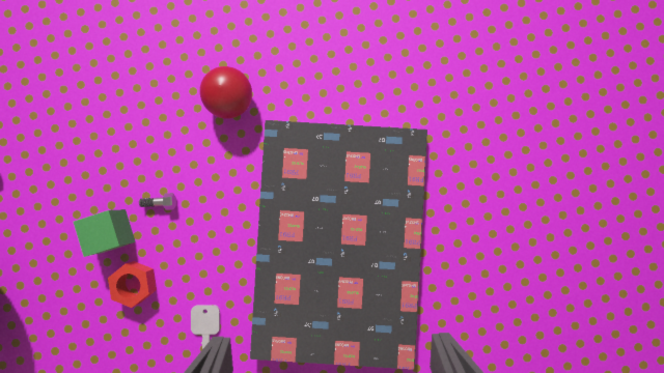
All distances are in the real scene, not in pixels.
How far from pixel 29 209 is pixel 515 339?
43.8 centimetres

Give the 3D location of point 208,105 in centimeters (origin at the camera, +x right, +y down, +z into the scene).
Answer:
(-10.0, -6.6, 36.4)

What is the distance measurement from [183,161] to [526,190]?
0.301 m

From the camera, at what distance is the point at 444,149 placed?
0.395m

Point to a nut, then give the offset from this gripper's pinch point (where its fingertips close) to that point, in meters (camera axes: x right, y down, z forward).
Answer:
[120,286], offset (-0.180, 0.046, 0.277)

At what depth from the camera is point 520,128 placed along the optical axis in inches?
15.57

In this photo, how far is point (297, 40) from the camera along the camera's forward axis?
1.310ft

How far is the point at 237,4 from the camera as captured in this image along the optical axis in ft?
1.314

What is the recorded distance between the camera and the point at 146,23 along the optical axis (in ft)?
1.315

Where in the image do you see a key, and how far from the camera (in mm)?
[205,321], 390 mm

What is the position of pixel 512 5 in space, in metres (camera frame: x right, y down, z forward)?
(0.159, -0.159, 0.398)

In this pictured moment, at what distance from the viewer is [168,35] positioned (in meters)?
0.400

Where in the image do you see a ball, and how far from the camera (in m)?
(225,92), 0.356 m

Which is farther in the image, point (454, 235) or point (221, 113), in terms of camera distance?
point (454, 235)

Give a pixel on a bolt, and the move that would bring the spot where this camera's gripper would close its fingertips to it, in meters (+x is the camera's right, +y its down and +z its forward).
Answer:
(160, 201), offset (-0.146, -0.027, 0.278)

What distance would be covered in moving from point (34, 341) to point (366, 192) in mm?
316

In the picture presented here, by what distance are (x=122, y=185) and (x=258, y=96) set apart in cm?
14.3

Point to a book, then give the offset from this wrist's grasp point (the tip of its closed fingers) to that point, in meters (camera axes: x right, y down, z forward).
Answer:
(339, 245), offset (0.007, 0.010, 0.271)

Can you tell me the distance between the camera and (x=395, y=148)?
381 millimetres

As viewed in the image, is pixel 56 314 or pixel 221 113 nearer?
pixel 221 113

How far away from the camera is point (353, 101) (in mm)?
397

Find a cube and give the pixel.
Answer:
(104,231)
